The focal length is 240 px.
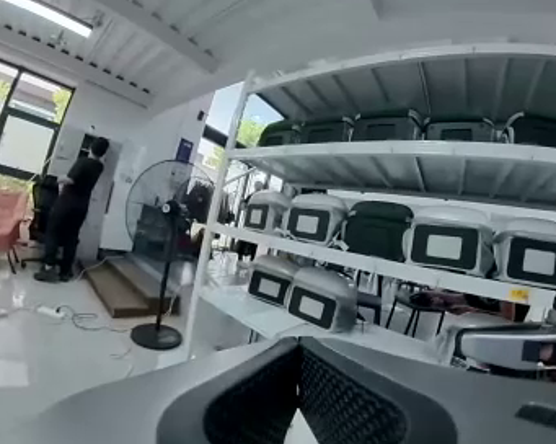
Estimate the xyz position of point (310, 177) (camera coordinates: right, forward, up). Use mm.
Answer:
(207, 1543, 287)

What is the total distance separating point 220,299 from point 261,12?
2.35 meters

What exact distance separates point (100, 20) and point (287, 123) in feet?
9.04

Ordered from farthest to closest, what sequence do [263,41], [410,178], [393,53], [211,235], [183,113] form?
[183,113] > [263,41] > [211,235] > [410,178] > [393,53]

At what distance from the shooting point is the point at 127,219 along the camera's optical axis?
3.49m

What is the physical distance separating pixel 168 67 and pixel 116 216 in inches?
90.69

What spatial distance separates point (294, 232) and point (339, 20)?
1.81 meters

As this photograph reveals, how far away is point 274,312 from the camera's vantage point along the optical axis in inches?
47.95

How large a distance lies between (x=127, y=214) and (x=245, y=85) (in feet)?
9.90

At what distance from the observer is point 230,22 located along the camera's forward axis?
196.8cm

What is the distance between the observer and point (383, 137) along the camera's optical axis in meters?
0.94

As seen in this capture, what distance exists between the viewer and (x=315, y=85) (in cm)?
120.9

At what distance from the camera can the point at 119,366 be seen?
138.4cm

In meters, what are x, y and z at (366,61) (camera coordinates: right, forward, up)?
(0.387, 0.934, 0.718)

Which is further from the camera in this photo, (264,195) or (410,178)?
(264,195)

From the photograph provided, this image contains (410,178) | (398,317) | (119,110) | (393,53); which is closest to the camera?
(393,53)

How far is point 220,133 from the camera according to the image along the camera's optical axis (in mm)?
5011

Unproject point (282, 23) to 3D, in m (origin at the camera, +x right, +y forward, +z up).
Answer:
(0.023, 1.884, 1.821)

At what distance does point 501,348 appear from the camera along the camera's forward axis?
15.4 centimetres

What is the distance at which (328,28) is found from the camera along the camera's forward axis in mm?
1718

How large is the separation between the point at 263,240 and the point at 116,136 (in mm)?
3740

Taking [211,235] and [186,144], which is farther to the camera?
[186,144]

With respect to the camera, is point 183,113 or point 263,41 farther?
point 183,113
